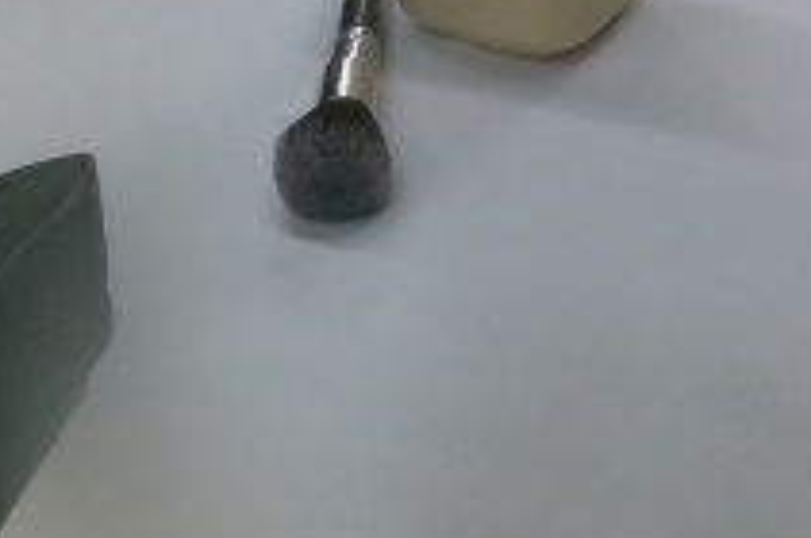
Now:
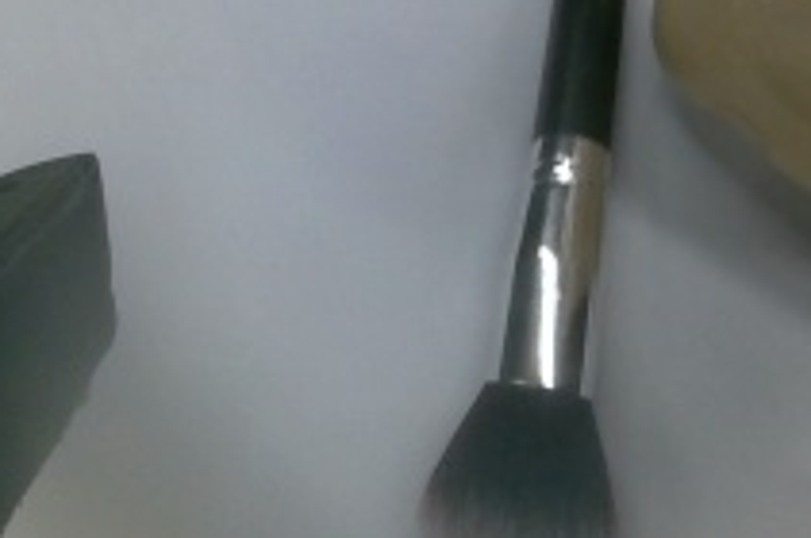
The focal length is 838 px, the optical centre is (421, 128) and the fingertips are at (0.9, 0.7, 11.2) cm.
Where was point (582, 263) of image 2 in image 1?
[365, 65]
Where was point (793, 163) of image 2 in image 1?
[477, 24]
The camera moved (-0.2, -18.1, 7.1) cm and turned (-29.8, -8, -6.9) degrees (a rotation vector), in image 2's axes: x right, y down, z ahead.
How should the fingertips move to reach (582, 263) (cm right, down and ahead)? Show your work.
In image 1: (365, 65)
Lens distortion: small
Corrected for the turn = (365, 65) rotated by (29.8, 8, 6.9) degrees = (526, -440)
Disparity in y = -440 - 263 = -703 px
Pixels from centre = -440 - 128 = -568 px
Depth = (focal length * move down - pixels from centre * move ahead) / disparity = (838 * (-18.1) - (-568) * 7.1) / (-703) = (-15167.8 - (-4032.8)) / (-703) = -11135 / (-703) = 15.8 cm
Right of the camera = (x - centre x) * depth / focal length = (582 - 421) * 15.8 / 838 = 3.0 cm
Down from the camera = (y - centre y) * depth / focal length = (263 - 128) * 15.8 / 838 = 2.5 cm
From the fingertips = (right, down, depth) - fingertips = (3.0, 2.5, 15.8) - (0.9, 0.7, 11.2) = (2.1, 1.8, 4.6) cm
Is that point where the fingertips would close? no
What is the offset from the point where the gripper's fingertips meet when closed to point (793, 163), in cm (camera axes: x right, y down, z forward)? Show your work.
In image 1: (477, 24)
Lens distortion: small
Corrected for the turn = (477, 24) rotated by (29.8, 8, 6.9) degrees = (674, -491)
Disparity in y = -491 - 163 = -654 px
Pixels from centre = -491 - 128 = -619 px
Depth = (focal length * move down - pixels from centre * move ahead) / disparity = (838 * (-18.1) - (-619) * 7.1) / (-654) = (-15167.8 - (-4394.9)) / (-654) = -10772.9 / (-654) = 16.5 cm
Right of the camera = (x - centre x) * depth / focal length = (793 - 421) * 16.5 / 838 = 7.3 cm
Down from the camera = (y - centre y) * depth / focal length = (163 - 128) * 16.5 / 838 = 0.7 cm
From the fingertips = (right, down, depth) - fingertips = (7.3, 0.7, 16.5) - (0.9, 0.7, 11.2) = (6.4, 0.0, 5.3) cm
Is that point where the fingertips would close? no
